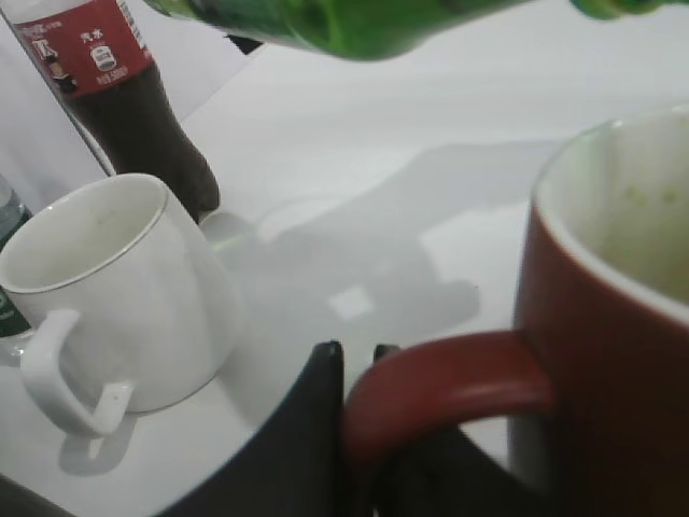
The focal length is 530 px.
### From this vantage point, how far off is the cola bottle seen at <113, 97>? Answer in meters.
It's 0.325 meters away.

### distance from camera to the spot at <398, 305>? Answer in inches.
About 10.9 inches from the camera.

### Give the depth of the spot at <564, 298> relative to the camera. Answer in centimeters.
The depth is 6.7 centimeters.

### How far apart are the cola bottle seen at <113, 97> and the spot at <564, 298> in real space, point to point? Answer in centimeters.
~32.2 centimeters

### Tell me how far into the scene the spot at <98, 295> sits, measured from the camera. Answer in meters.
I'd estimate 0.224 meters.

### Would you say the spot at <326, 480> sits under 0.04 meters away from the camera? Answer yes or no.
No

